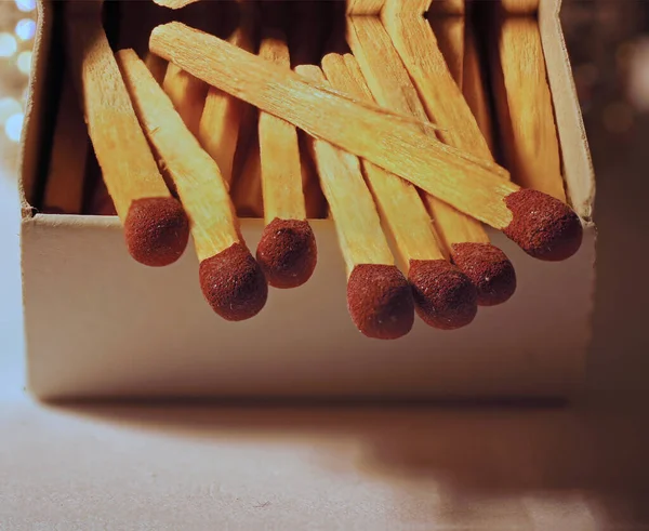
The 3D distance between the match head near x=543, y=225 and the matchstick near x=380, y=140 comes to 1 cm.
